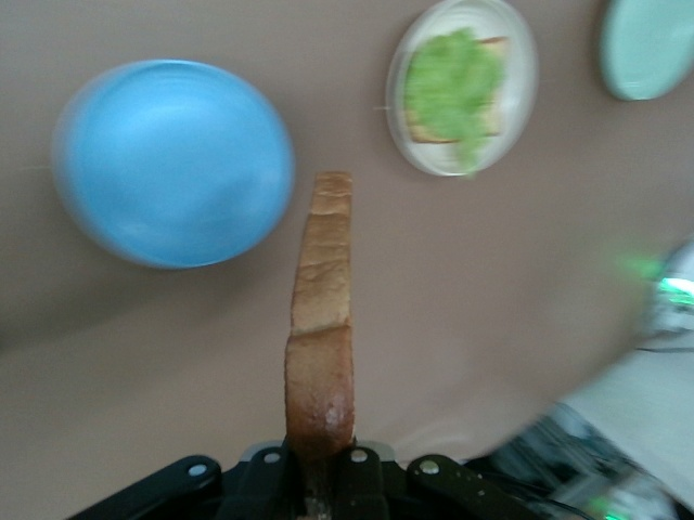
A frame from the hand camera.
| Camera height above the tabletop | 45.6 centimeters |
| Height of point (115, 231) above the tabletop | 1.9 centimeters |
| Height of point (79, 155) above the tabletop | 2.1 centimeters |
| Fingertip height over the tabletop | 34.2 centimeters |
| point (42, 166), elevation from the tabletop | 0.0 centimeters |
